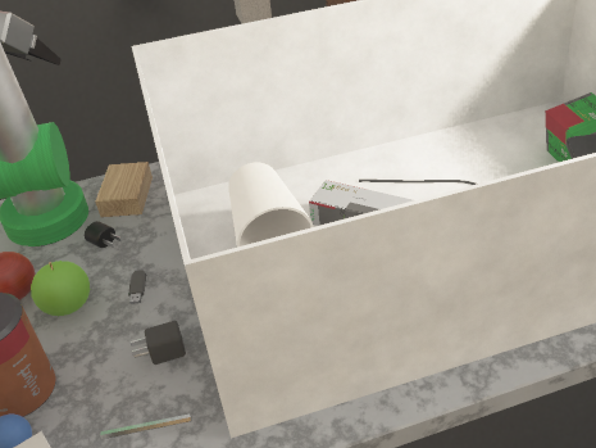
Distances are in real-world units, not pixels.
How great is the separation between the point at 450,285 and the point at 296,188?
1.203 feet

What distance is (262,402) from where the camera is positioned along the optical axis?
649 mm

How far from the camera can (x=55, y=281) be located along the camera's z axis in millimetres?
779

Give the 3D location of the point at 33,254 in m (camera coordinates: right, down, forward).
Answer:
(-0.330, 0.038, 0.903)

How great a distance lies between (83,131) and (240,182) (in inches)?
71.15

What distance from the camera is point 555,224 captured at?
617 mm

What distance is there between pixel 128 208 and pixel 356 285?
0.44m

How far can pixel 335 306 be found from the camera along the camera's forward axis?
1.969ft

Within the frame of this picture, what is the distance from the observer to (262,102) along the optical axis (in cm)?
91.7

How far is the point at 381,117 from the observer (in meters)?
0.98

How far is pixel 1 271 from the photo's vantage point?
0.80 metres

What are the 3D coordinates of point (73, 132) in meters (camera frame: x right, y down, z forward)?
(-0.780, -0.318, 2.498)

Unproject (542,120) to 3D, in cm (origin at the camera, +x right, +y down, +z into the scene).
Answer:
(35.7, -15.1, 101.9)

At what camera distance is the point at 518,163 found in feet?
3.10

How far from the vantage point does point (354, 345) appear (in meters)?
0.64

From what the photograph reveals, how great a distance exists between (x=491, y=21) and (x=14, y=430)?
2.446 ft

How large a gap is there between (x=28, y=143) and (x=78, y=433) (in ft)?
1.15
